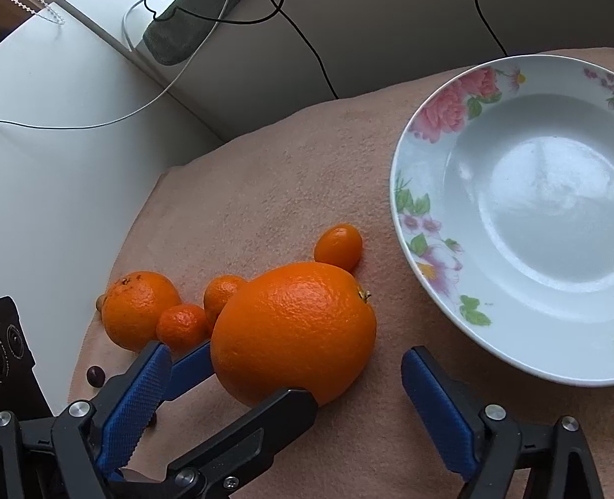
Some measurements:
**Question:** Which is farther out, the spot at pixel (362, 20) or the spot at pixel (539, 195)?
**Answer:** The spot at pixel (362, 20)

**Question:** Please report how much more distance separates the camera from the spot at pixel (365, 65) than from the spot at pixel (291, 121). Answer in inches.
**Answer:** About 2.2 inches

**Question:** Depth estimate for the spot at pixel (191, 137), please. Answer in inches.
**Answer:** About 19.9 inches

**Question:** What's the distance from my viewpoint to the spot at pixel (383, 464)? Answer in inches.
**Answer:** About 4.1 inches

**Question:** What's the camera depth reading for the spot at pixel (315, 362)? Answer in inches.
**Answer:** About 4.1 inches

